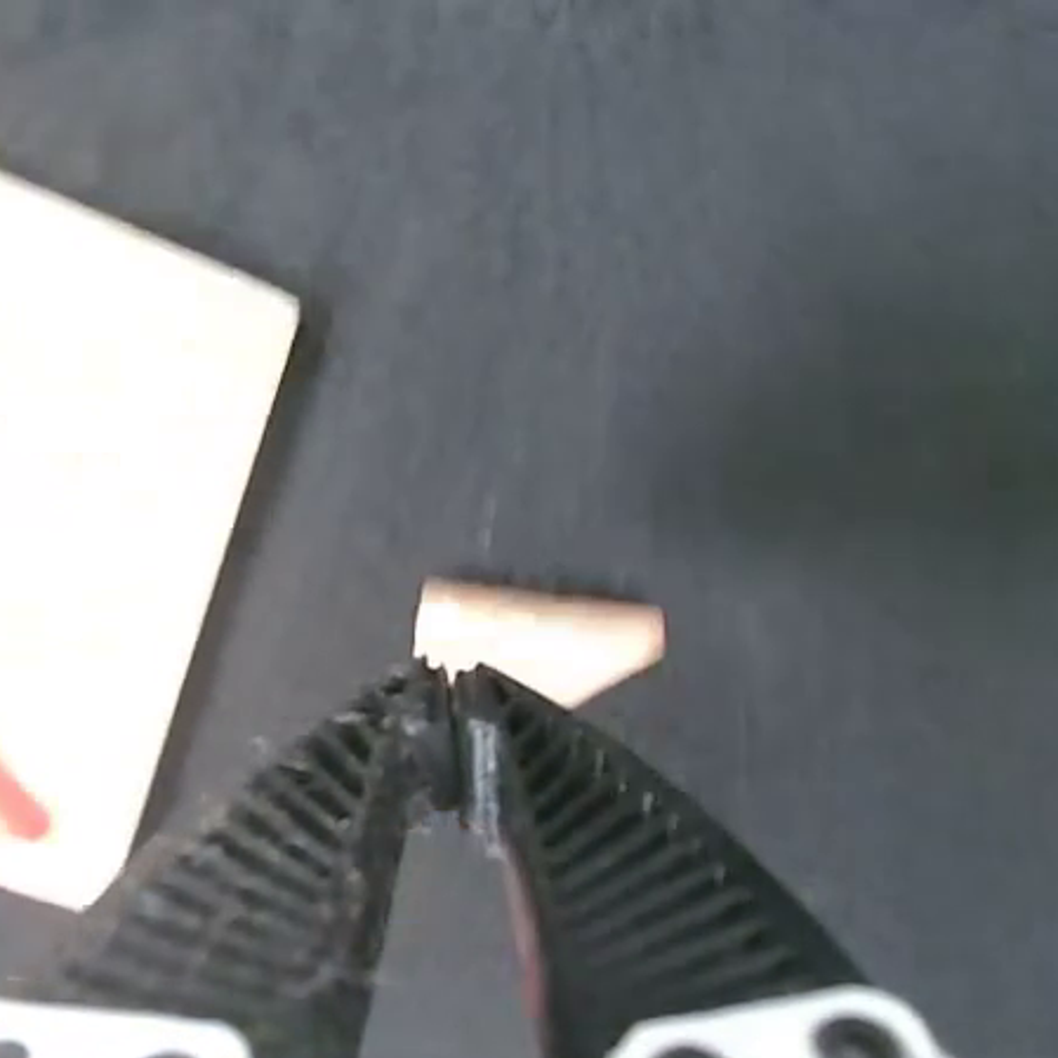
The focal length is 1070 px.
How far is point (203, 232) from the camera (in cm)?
12.5
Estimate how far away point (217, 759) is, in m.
0.17
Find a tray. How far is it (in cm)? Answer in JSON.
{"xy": [135, 446], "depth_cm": 13.8}
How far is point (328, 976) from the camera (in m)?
0.08
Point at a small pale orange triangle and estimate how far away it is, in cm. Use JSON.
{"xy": [540, 632], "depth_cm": 15.3}
